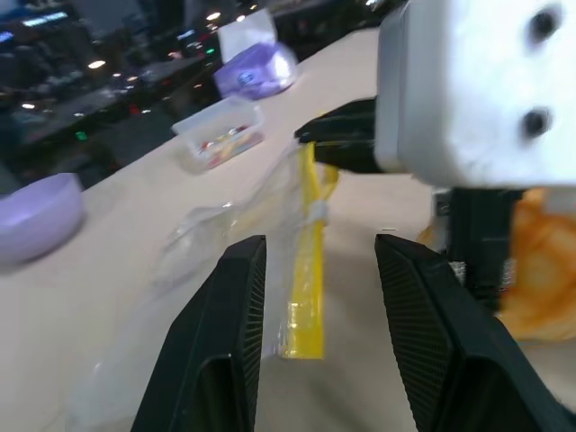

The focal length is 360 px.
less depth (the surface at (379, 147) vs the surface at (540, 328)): the surface at (379, 147)
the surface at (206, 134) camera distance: 0.508 m
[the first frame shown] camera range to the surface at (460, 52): 0.061 m
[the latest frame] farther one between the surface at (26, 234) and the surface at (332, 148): the surface at (26, 234)
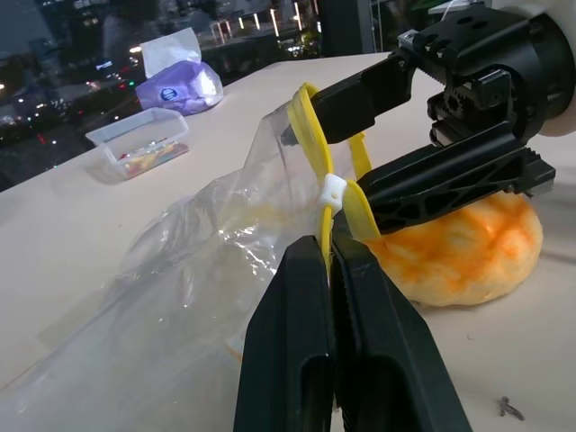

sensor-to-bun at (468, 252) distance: 0.148 m
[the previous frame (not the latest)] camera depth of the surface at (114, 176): 0.542 m
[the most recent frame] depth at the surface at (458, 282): 0.151 m
